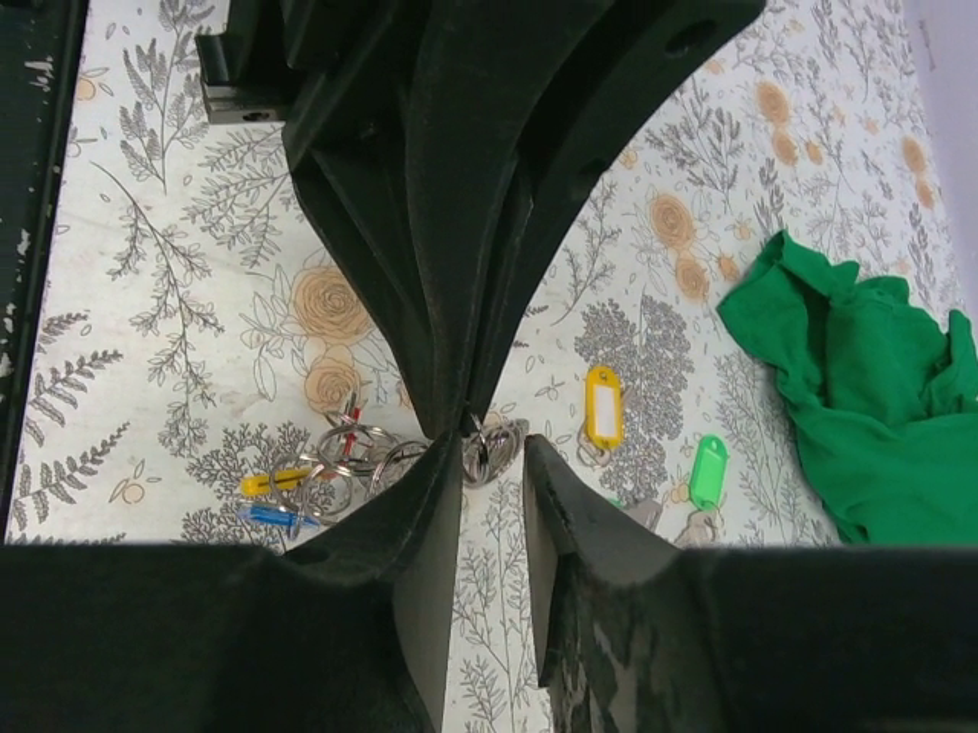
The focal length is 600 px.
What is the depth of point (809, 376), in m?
0.402
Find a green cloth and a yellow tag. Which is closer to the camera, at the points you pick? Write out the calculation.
Green cloth: pixel (877, 388), depth ~ 38.1 cm
Yellow tag: pixel (602, 385), depth ~ 34.1 cm
Comparison: 34.1 < 38.1
Closer: yellow tag
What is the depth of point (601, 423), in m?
0.331
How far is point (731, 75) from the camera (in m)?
0.463
